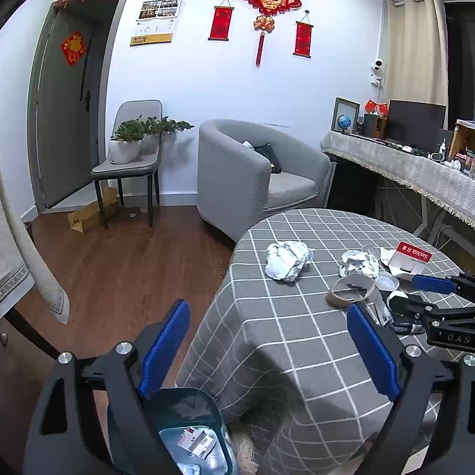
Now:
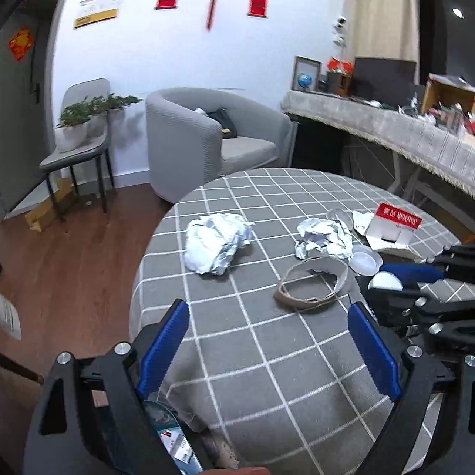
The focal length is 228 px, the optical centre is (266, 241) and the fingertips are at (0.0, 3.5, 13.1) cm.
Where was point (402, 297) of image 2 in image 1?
[415, 305]
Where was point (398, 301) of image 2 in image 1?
[413, 307]
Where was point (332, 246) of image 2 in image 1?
[365, 269]
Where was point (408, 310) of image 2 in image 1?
[418, 314]
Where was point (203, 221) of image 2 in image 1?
[280, 245]
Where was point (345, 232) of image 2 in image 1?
[374, 260]
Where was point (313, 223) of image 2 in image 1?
[353, 253]
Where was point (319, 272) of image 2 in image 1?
[354, 287]
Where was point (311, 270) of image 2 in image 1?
[350, 284]
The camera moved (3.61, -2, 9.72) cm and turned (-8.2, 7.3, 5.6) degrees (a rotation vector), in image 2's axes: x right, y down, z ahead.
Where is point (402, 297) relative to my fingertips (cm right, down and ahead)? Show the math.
Same point in image 1: (415, 305)
Lens distortion: significant, but it mostly cancels in the depth
Corrected for the turn = (415, 305) rotated by (8.2, -7.3, -5.6) degrees = (377, 256)
Disparity in y = 256 - 297 = -41 px
Pixels from centre = 256 - 241 = 15 px
Depth = (focal length * move down - pixels from centre * move ahead) / disparity = (228 * (-2) - 15 * 9.72) / (-41) = (-456 - 145.8) / (-41) = -601.8 / (-41) = 14.7 cm
Right of the camera ≈ 10.3 cm
Down from the camera ≈ 4.3 cm
Offset = (right, down, depth) - fingertips = (10.3, 4.3, 14.7) - (0.0, 3.5, 13.1) = (10.3, 0.8, 1.6) cm
Between the fingers? no
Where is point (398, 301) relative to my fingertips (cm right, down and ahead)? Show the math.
Same point in image 1: (413, 307)
Lens distortion: significant, but it mostly cancels in the depth
Corrected for the turn = (413, 307) rotated by (8.2, -7.3, -5.6) degrees = (375, 258)
Disparity in y = 258 - 301 = -43 px
Pixels from centre = 258 - 241 = 17 px
Depth = (focal length * move down - pixels from centre * move ahead) / disparity = (228 * (-2) - 17 * 9.72) / (-43) = (-456 - 165.24) / (-43) = -621.24 / (-43) = 14.4 cm
Right of the camera ≈ 9.8 cm
Down from the camera ≈ 4.5 cm
Offset = (right, down, depth) - fingertips = (9.8, 4.5, 14.4) - (0.0, 3.5, 13.1) = (9.8, 1.0, 1.3) cm
Between the fingers? no
